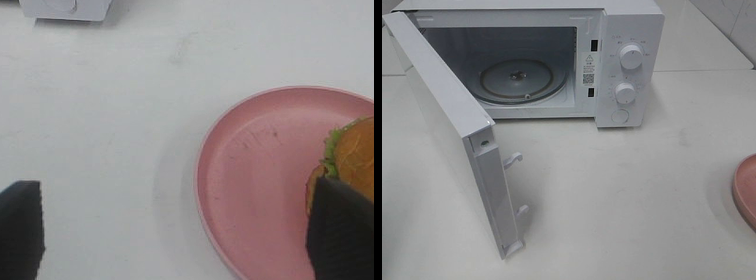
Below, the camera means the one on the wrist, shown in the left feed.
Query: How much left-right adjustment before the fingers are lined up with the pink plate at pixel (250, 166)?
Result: 7.2 centimetres right to line up with the pink plate at pixel (250, 166).
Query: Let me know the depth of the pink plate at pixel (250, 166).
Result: That's 41.4 centimetres.
